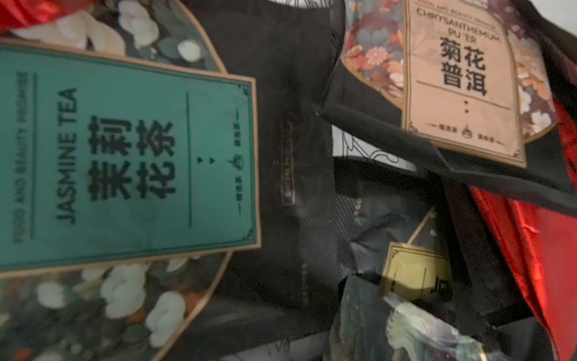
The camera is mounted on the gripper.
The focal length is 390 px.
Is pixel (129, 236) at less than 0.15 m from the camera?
yep
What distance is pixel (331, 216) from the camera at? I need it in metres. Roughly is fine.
Along the camera's viewing axis, pixel (331, 216) is 0.10 m out.
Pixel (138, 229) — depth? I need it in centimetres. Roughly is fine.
The depth of pixel (138, 229) is 8 cm.
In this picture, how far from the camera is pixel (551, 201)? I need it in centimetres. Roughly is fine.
Pixel (551, 201) is at a depth of 9 cm.
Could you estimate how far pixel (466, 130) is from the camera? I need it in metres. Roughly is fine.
From where the picture was taken, pixel (466, 130) is about 0.09 m away.
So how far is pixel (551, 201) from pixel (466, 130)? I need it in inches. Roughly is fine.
The direct distance between pixel (551, 201) and pixel (466, 130) works out to 1 in.
